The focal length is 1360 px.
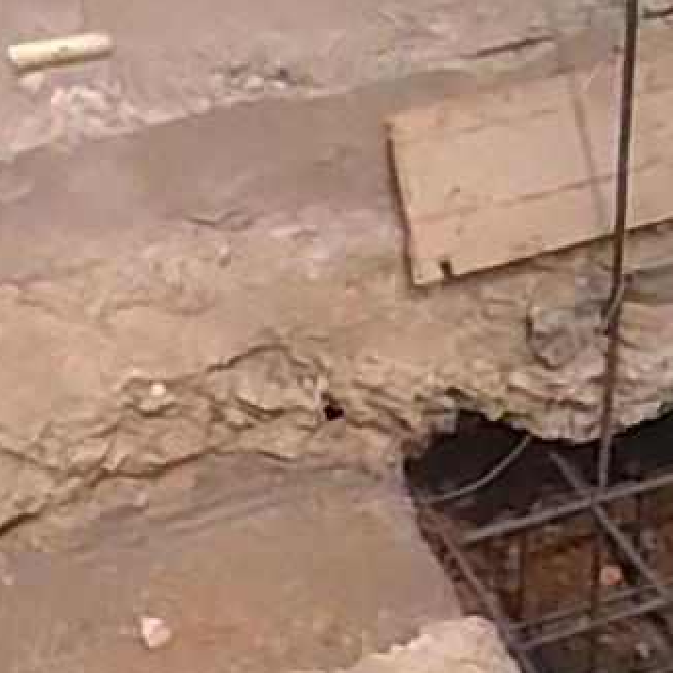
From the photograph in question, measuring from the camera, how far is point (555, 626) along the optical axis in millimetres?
2384

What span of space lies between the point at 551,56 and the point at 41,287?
682mm

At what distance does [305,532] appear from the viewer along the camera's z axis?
1.67 meters

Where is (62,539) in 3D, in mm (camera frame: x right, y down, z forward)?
(-328, 244, 1648)

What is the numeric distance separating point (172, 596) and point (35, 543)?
0.18 metres

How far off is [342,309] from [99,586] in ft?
1.43

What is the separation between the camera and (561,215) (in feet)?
5.62

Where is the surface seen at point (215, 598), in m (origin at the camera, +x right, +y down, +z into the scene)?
(-0.142, 0.308, 1.595)

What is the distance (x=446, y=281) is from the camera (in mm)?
1690

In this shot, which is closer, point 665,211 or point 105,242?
point 105,242

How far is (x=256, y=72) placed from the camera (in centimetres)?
157.1

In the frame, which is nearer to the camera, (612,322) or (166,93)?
(166,93)

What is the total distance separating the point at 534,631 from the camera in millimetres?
2394

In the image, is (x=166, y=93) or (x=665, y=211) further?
(x=665, y=211)

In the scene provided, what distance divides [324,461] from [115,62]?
0.54 metres

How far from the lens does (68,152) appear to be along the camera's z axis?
1499mm

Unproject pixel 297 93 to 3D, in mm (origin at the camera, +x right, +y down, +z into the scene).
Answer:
(-42, -270, 1570)

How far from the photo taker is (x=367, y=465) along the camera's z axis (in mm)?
1741

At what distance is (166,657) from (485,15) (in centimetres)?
85.1

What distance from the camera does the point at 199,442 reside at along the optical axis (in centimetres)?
165.5

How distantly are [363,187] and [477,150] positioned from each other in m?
0.15
